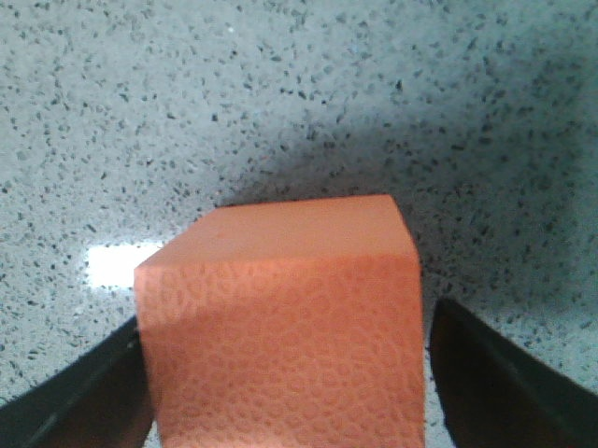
Compute the depth of the point at (434, 236) in camera coordinates. Answer in a sentence.

Looking through the camera, the point at (434, 236) is about 152 mm away.

Say how far the point at (552, 203) is from the point at (538, 45). Answer in a sentence.

A straight line from the point at (552, 203) to the point at (538, 45) would be 49 mm long.

So how far away from us is the point at (356, 254) in this picture? Answer in a sentence.

The scene depth at the point at (356, 254) is 94 mm.

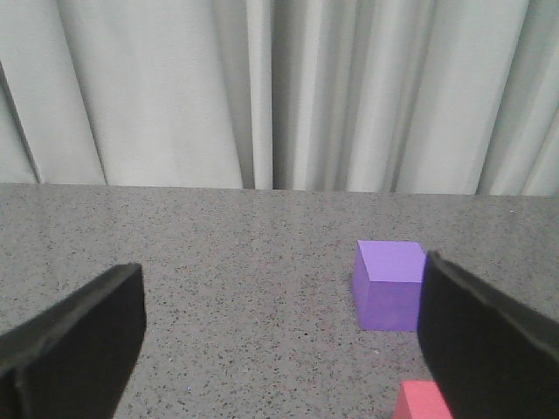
Compute the depth of the point at (370, 380) in camera coordinates. Answer in a sentence.

Looking through the camera, the point at (370, 380) is about 354 mm away.

Say how far the point at (325, 57) is from the point at (275, 176). Answer in a sentence.

A straight line from the point at (325, 57) to the point at (275, 176) would be 191 mm long.

So how far away from us is the point at (30, 222) in this picture? Answer in a sentence.

The scene depth at the point at (30, 222) is 533 mm.

